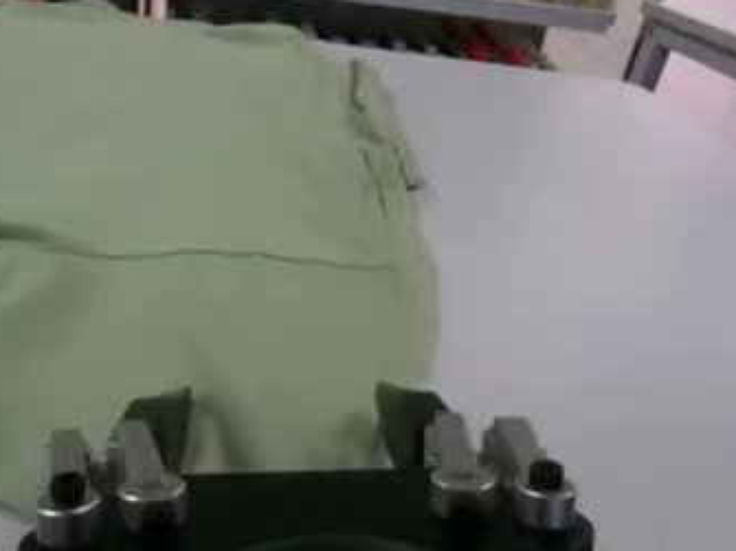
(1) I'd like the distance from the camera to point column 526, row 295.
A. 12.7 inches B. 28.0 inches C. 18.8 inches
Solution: A.
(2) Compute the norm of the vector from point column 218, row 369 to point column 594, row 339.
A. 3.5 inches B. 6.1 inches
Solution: B.
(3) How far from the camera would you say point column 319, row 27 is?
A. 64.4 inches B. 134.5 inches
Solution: A.
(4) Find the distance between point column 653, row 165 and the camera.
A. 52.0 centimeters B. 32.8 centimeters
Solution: A.
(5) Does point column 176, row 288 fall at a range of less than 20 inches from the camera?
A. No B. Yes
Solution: B.
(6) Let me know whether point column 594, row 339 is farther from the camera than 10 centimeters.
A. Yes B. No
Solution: A.
